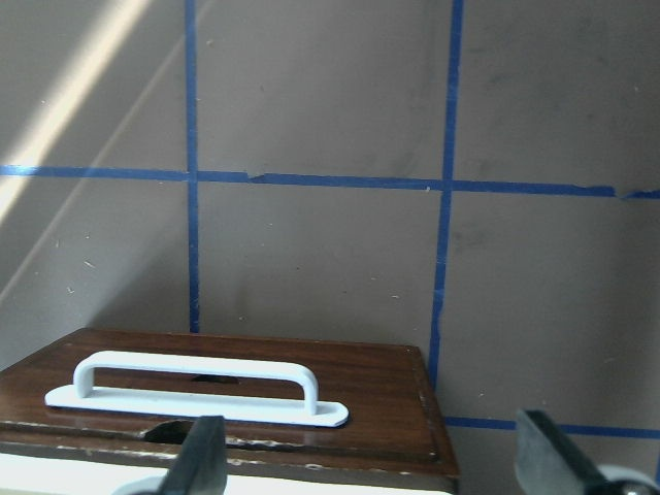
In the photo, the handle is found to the left of the gripper.
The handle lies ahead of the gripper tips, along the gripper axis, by 16 centimetres.
